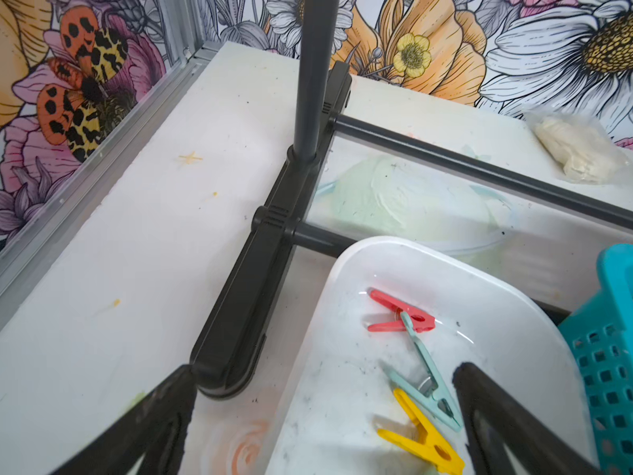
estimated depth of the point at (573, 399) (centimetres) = 14.6
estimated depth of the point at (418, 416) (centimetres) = 18.1
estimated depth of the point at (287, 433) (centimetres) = 17.5
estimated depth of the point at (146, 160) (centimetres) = 27.9
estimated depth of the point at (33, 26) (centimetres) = 23.6
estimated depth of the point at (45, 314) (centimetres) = 19.7
